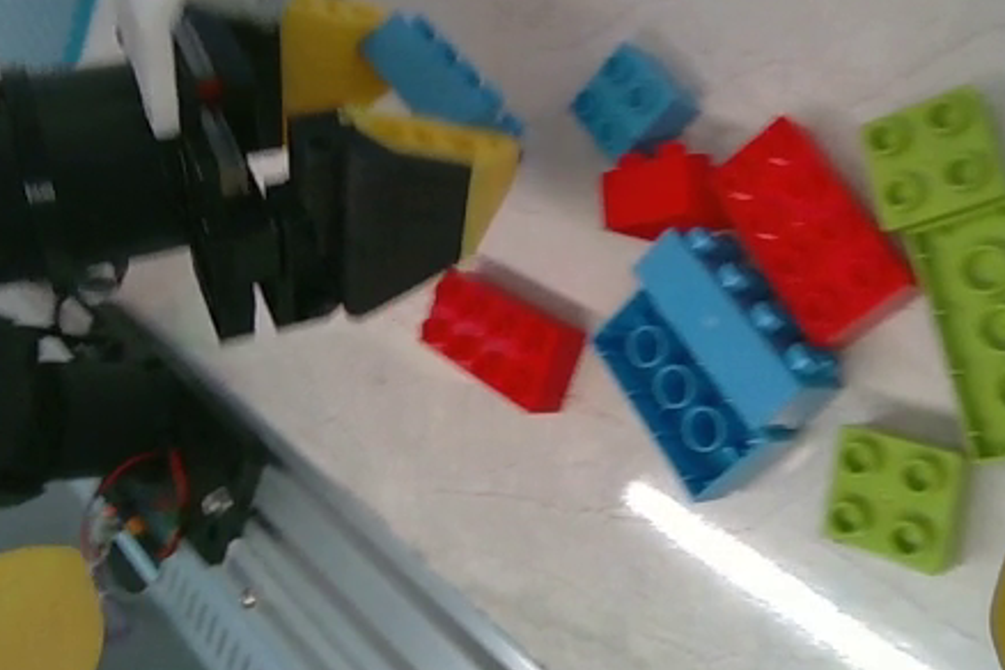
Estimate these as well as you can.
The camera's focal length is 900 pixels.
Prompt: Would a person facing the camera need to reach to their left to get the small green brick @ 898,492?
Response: Yes.

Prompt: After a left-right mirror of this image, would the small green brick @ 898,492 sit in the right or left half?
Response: Left.

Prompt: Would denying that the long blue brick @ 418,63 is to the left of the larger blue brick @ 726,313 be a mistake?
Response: Yes.

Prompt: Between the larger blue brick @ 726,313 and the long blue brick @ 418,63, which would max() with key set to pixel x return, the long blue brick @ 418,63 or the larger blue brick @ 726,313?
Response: The larger blue brick.

